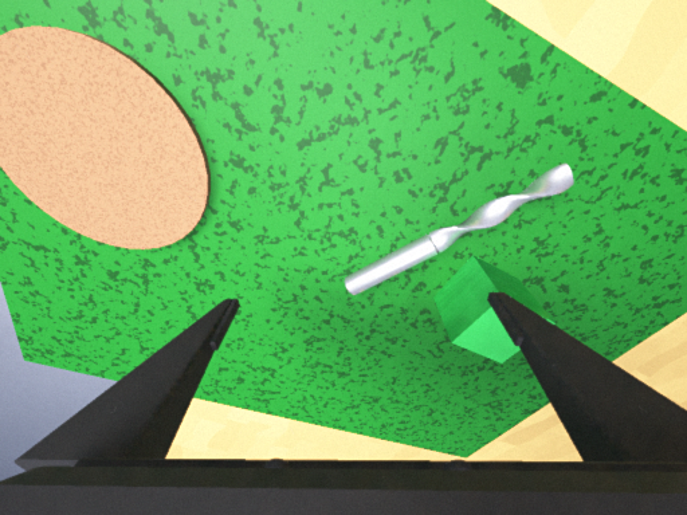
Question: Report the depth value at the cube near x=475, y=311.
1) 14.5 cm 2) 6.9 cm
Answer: 1)

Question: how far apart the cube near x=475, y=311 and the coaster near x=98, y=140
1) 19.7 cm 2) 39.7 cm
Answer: 1)

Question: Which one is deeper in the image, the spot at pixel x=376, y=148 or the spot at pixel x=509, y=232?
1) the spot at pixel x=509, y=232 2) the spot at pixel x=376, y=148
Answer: 1)

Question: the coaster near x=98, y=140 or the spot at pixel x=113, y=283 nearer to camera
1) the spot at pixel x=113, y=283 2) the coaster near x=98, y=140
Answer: 2)

